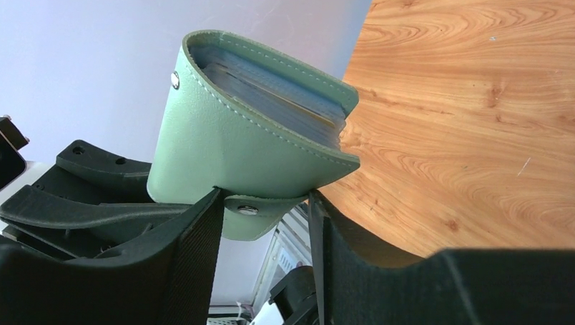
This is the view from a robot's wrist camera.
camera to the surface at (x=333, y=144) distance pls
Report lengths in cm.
13.0 cm.

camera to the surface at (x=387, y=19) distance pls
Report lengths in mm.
573 mm.

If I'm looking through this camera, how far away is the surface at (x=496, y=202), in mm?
355 mm.

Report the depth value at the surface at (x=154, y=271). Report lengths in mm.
66 mm.

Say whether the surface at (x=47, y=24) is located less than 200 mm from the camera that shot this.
No.

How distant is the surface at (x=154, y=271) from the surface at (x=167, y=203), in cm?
10.7 cm.

